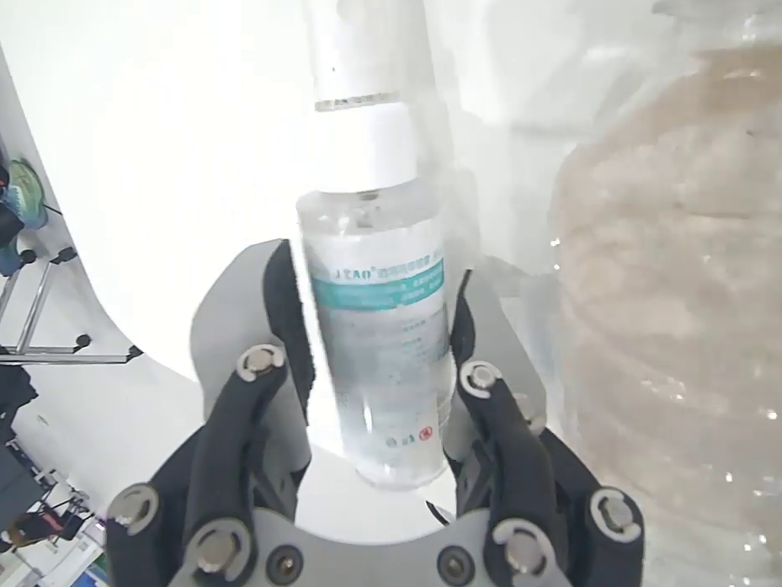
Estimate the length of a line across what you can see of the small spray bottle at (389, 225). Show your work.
Real size ≈ 3.5 cm
Edges: (303, 241), (439, 217)
Size in the image = √((439 − 303)² + (241 − 217)²) = 138 px
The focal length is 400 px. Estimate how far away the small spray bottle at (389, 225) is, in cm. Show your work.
Distance = focal length × real size / size in the image = 400 × 3.5 / 138 = 10.1 cm
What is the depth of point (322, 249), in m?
0.101
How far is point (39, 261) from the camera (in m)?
1.655
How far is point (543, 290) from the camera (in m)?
0.124
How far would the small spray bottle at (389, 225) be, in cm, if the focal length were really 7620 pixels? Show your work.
Distance = focal length × real size / size in the image = 7620 × 3.5 / 138 = 193.3 cm
